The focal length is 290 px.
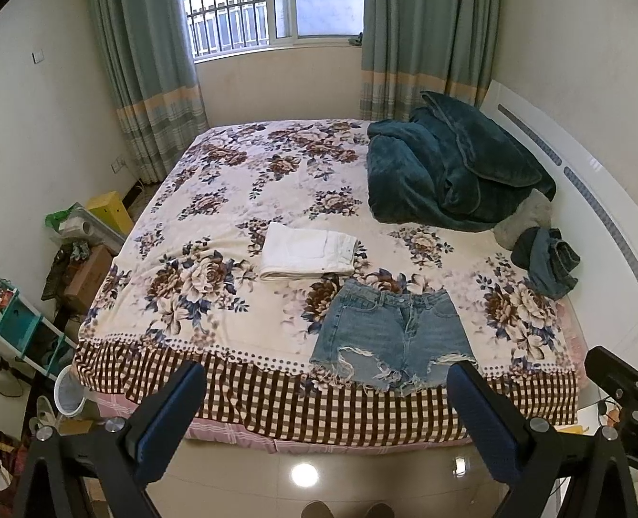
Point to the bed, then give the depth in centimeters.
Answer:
[227,248], 82.9 centimeters

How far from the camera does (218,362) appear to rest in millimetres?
593

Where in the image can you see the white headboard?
[609,220]

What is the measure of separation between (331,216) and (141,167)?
162.6 centimetres

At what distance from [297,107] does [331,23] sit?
570 mm

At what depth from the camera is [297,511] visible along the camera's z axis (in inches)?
25.29

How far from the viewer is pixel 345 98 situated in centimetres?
152.6

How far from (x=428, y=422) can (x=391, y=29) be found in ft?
5.295

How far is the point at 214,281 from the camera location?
0.750 m

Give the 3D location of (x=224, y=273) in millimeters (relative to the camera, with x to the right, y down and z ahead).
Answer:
(-256, 36, 768)

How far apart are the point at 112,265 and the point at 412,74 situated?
1.635m

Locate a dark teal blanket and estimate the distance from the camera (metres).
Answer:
(447, 177), 0.828 metres

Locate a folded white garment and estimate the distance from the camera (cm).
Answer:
(306, 255), 78.1 cm

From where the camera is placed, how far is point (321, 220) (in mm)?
904

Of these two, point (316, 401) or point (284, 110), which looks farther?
point (284, 110)

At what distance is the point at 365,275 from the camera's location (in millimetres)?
758

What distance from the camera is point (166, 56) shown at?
1.233m

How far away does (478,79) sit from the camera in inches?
48.70

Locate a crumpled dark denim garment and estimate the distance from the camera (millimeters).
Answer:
(547, 260), 700 millimeters

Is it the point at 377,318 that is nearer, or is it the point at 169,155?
the point at 377,318

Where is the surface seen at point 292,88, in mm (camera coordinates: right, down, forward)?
(-158, -984, 1501)

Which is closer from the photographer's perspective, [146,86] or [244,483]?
[244,483]
